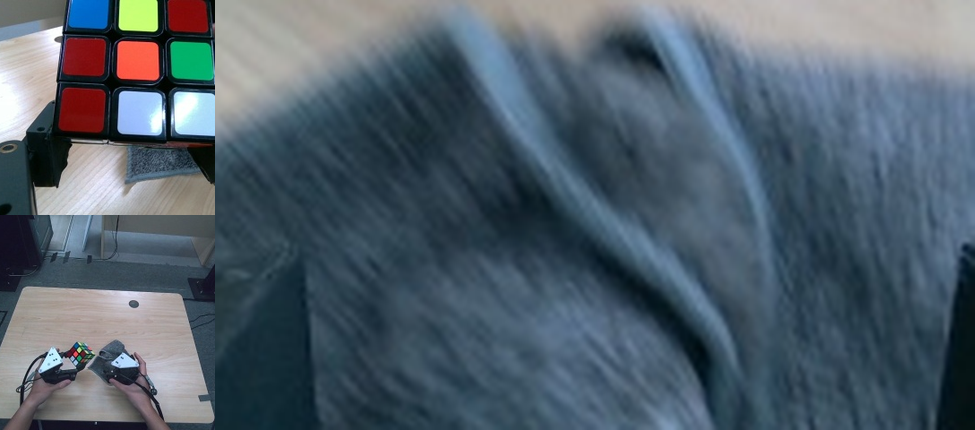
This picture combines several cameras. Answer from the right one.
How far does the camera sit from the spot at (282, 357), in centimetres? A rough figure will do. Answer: Looks like 9 cm.
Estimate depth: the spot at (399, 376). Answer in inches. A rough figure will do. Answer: Its depth is about 5 in.
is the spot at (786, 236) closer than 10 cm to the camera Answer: No.
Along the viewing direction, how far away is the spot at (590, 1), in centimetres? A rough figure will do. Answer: 20 cm.
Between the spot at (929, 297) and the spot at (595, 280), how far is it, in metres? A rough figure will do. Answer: Roughly 0.06 m in a straight line.
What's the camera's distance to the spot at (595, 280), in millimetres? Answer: 127 mm, roughly.
